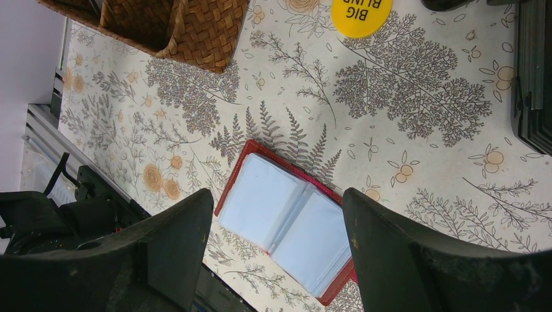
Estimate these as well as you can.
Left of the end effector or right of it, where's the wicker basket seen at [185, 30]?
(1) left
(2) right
(1) left
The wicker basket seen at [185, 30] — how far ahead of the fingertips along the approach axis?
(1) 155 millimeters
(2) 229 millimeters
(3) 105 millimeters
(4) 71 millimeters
(1) 155 millimeters
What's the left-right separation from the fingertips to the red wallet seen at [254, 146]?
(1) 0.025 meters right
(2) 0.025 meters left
(2) 0.025 meters left
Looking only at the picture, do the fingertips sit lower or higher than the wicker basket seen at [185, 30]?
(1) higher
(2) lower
(2) lower
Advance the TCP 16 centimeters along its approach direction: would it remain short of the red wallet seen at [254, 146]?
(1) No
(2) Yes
(1) No
